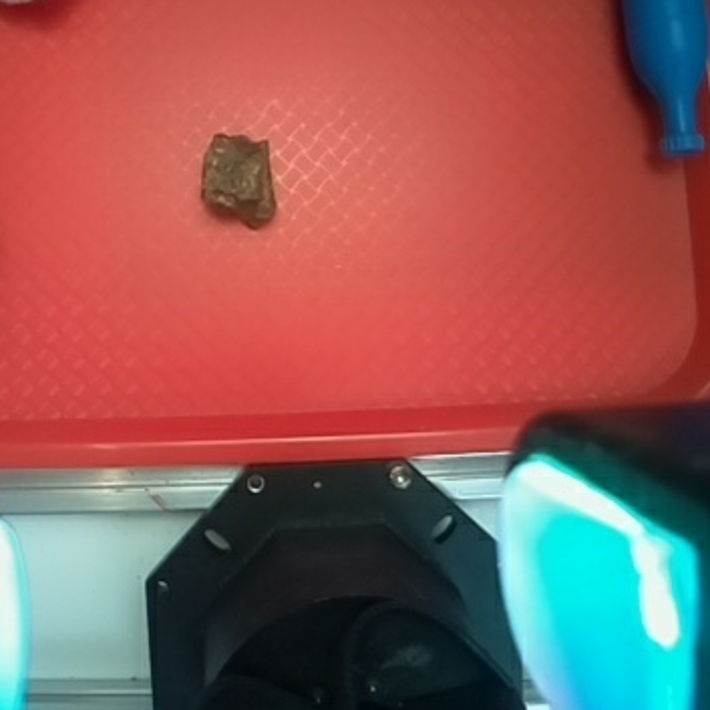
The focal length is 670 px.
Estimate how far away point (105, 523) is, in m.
0.29
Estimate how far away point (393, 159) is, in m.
0.30
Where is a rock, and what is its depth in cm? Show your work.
Location: (238, 178)
Endpoints: (239, 135), (239, 220)
Apparent span = 220 - 135 = 85 px
Physical span ~ 3.5 cm
Distance from the camera = focal length * physical span / apparent span = 670 * 3.5 / 85 = 27.6 cm
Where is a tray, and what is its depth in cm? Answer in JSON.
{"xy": [262, 409], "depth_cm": 29.1}
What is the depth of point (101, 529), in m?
0.29
